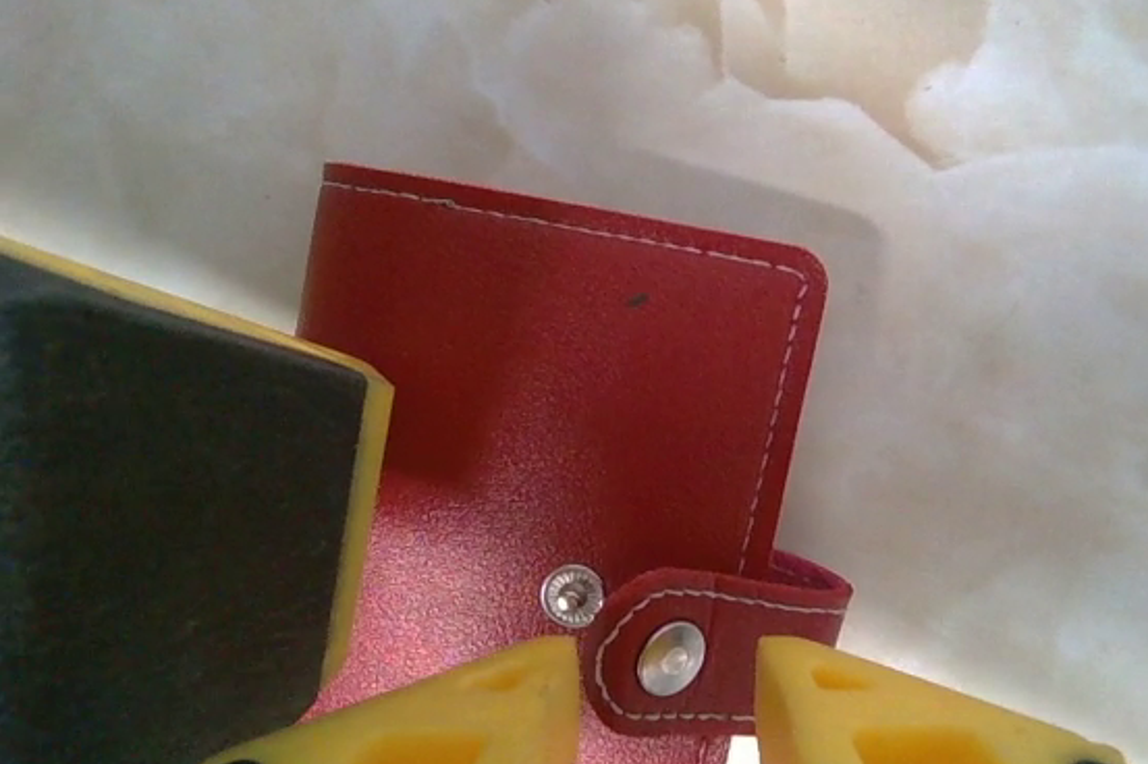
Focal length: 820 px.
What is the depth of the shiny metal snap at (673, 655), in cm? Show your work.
Real span ≈ 1.0 cm
Edges: (650, 694), (692, 625)
Apparent span = √((692 − 650)² + (694 − 625)²) = 81 px
Depth = focal length × real span / apparent span = 820 × 1.0 / 81 = 10.1 cm
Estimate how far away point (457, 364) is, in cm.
11.1
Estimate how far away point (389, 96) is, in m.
0.129
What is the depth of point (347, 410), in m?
0.074
